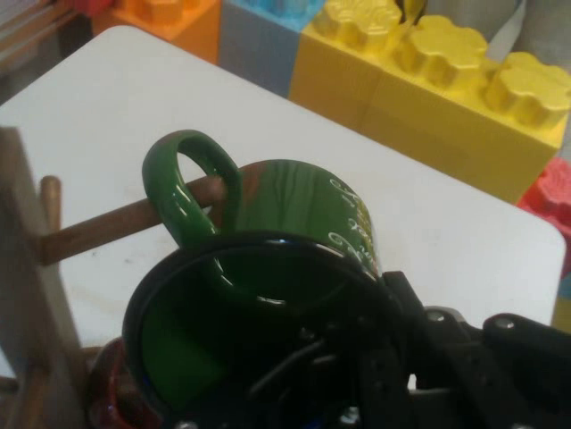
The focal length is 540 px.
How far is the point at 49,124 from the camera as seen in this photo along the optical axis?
572 millimetres

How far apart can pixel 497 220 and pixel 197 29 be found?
0.611m

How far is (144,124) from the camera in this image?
59.5 cm

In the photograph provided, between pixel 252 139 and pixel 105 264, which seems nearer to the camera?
pixel 105 264

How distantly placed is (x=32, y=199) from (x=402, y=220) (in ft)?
1.504

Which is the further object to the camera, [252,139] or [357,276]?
[252,139]

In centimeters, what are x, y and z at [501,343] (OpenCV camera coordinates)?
(5.2, 3.1, 13.1)

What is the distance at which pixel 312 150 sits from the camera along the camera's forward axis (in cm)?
61.5

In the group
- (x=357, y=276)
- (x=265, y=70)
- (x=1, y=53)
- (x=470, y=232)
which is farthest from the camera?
(x=265, y=70)

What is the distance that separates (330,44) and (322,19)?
0.053m

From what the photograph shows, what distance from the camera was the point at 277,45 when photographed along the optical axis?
3.269 ft

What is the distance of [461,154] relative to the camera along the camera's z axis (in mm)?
971

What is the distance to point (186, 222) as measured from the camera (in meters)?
0.142

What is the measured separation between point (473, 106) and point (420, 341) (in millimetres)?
856

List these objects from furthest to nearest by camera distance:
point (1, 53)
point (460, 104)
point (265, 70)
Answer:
point (265, 70) > point (460, 104) > point (1, 53)

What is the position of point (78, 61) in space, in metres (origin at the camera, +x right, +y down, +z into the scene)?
(-0.243, -0.179, 0.638)

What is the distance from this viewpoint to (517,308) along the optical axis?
529mm

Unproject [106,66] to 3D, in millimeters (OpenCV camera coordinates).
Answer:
(-211, -173, 641)

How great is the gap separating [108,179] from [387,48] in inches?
24.50

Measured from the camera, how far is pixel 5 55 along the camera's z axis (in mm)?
812

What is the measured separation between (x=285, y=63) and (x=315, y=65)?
0.060 meters

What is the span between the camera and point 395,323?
0.471ft
